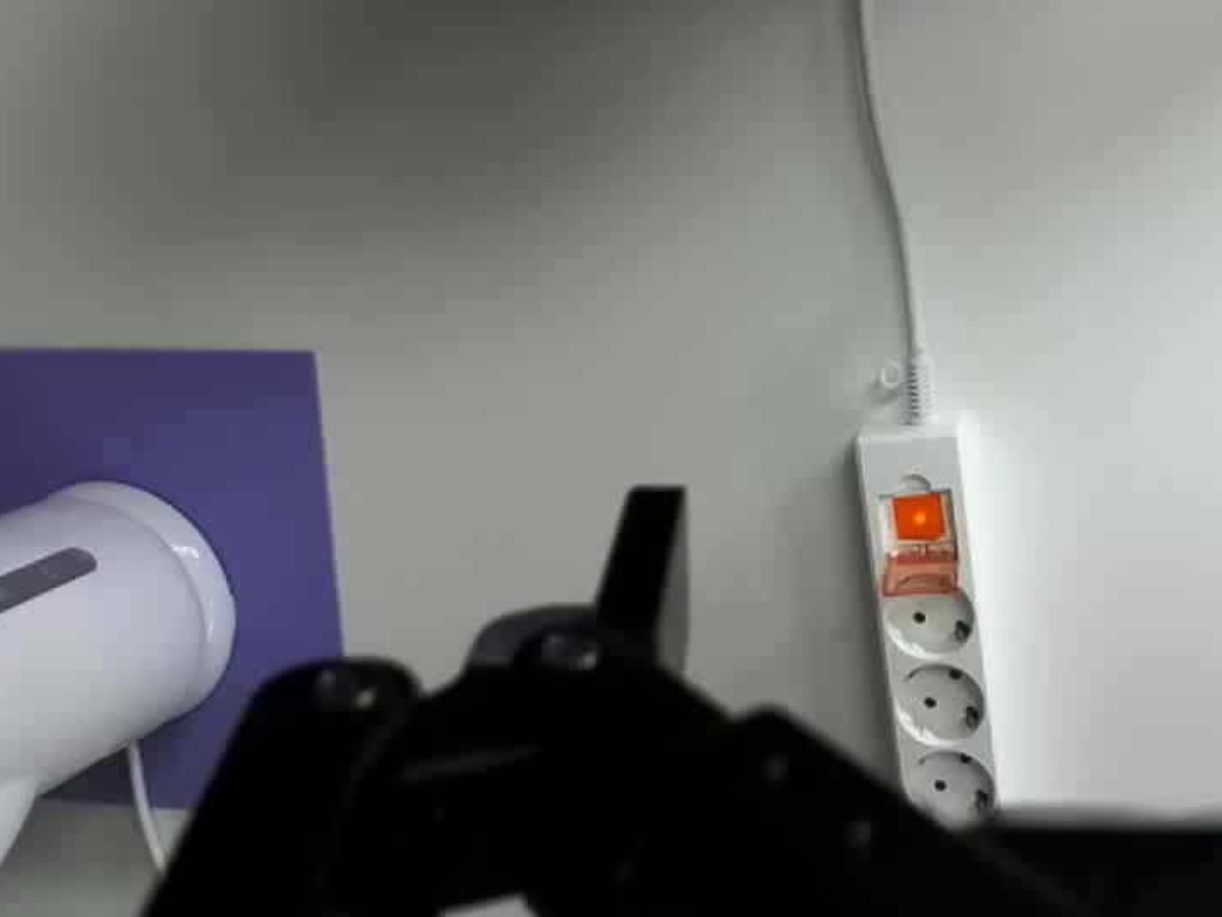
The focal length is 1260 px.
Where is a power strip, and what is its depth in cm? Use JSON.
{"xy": [905, 453], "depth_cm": 56.0}
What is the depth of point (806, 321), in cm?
58.9
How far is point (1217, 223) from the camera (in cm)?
54.9
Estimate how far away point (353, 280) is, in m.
0.62
